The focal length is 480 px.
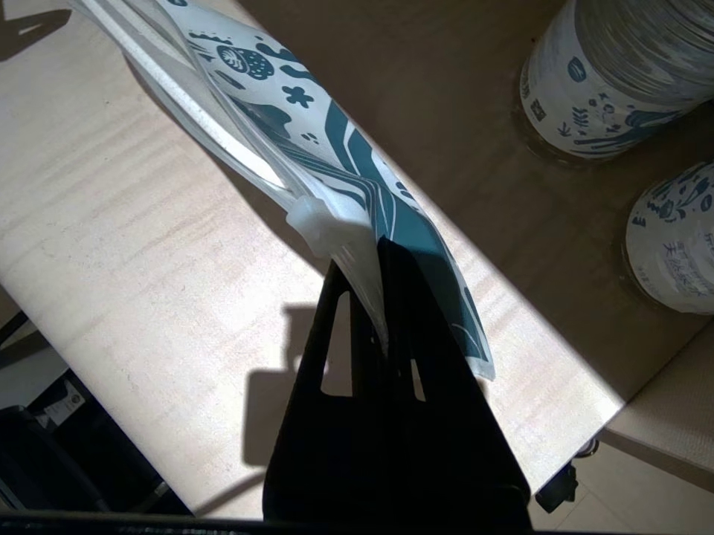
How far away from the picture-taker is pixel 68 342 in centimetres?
24.3

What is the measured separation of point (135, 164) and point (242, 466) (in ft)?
0.550

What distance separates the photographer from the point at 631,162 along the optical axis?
0.854ft

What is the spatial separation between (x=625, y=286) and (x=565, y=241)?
0.038 metres

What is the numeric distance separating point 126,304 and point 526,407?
212 mm

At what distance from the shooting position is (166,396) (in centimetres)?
23.8

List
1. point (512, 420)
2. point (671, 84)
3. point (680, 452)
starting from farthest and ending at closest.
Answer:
point (512, 420) > point (680, 452) > point (671, 84)

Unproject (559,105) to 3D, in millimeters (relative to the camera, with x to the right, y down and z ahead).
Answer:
(87, -70, 210)

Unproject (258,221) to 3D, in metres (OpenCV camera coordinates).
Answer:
(-0.052, -0.024, 0.249)

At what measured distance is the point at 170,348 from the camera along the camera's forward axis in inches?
9.47

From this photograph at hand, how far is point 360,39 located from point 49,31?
6.85 inches

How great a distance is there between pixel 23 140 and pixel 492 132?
255mm

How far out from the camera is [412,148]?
0.843 feet

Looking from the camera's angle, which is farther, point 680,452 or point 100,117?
point 100,117

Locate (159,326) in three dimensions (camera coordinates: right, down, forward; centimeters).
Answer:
(-10.3, 3.0, 24.1)

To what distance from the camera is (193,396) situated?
239 millimetres

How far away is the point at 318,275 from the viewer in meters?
0.247

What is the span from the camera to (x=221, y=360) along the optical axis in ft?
0.790

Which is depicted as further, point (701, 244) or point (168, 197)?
point (168, 197)

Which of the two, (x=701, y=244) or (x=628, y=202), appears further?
(x=628, y=202)

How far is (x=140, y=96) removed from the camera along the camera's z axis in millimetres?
254

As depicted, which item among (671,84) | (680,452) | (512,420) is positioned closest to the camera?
(671,84)

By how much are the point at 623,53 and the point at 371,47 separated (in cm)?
13.5
